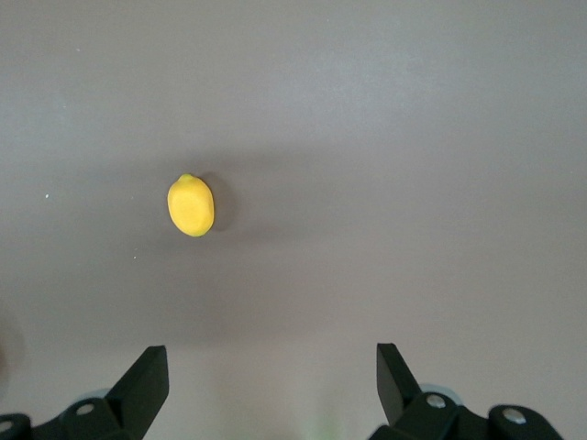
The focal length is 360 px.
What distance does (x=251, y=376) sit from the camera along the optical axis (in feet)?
2.070

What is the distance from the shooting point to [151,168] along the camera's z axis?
528 millimetres

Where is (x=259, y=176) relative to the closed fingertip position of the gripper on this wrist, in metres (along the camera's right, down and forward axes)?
(-0.044, -0.127, 0.366)

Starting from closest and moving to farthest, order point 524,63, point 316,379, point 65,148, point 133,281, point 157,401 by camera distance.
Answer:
point 157,401, point 524,63, point 65,148, point 133,281, point 316,379

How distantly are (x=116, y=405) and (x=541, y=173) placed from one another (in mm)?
604

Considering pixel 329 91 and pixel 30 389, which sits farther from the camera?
pixel 30 389

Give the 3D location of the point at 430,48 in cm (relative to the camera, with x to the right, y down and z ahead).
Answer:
(18.2, -23.5, 47.7)

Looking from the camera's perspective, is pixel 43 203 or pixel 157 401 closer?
pixel 157 401

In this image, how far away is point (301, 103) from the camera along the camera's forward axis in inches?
19.65

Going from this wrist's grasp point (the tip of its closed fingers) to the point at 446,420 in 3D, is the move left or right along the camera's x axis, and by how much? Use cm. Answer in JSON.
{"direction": "right", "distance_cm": 5.2}

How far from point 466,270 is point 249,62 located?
1.501 feet

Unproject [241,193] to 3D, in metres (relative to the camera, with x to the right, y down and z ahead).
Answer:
(-0.082, -0.042, 0.538)

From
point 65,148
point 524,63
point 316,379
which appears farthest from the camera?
point 316,379

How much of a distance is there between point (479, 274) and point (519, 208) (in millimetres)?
119

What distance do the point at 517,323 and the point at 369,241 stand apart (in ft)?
0.978

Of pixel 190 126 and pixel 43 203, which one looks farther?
pixel 43 203

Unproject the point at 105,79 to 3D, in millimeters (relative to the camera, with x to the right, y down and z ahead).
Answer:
(-268, -200, 493)

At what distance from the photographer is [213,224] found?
1.810 ft

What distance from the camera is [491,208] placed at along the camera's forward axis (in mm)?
539

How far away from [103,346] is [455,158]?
0.658m

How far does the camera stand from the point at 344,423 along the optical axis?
65.9 cm

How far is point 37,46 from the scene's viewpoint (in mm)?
482

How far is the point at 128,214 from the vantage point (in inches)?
21.61

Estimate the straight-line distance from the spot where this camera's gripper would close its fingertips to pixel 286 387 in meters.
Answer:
0.530

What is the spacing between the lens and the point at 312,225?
550 millimetres

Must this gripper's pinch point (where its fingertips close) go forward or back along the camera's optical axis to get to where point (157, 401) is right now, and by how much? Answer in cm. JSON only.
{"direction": "back", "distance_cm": 2.7}

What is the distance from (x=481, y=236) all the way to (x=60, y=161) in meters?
0.653
